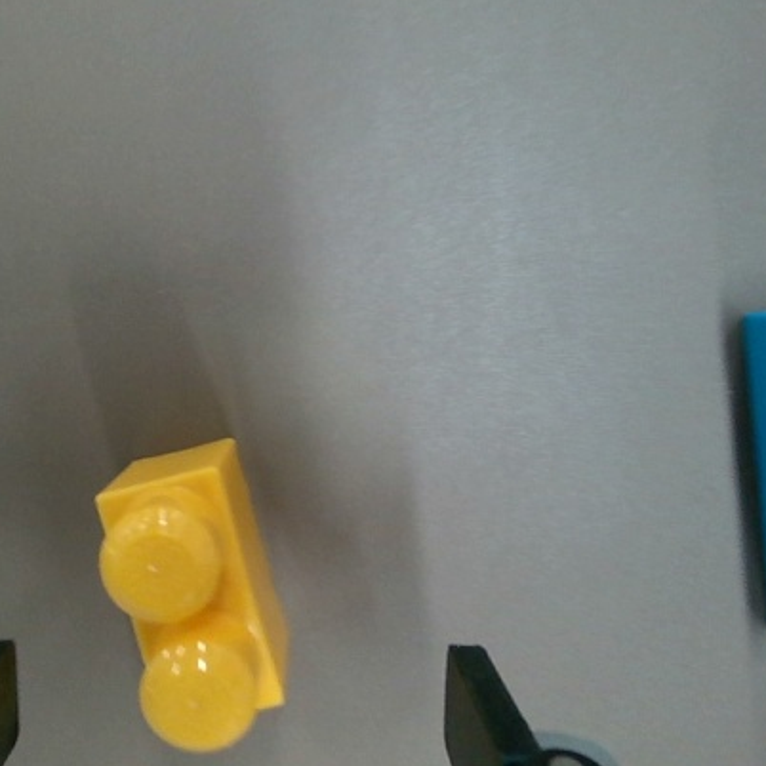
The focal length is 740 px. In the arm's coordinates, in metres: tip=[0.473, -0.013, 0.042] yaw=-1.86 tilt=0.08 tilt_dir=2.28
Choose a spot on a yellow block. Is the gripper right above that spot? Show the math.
Yellow block: at (187, 595)
Going straight down, the gripper lands at: (233, 660)
Error right in the picture ≈ -0.008 m
Error up in the picture ≈ 0.017 m
Picture right, in the arm's axes = (cos(yaw), sin(yaw)) = (cos(-1.86), sin(-1.86)) = (-0.285, -0.958)
Picture up, in the arm's axes = (-sin(yaw), cos(yaw)) = (0.958, -0.285)
Move = error right × picture right + error up × picture up = -0.008 × (-0.285, -0.958) + 0.017 × (0.958, -0.285) = (0.019, 0.003) m
New position = tip + move = (0.473, -0.013) + (0.019, 0.003) = (0.492, -0.010) m
Distance to move = √(0.019² + 0.003²) = 0.019 m
Lined up (within 0.02 m)? 0.019 < 0.02, so yes
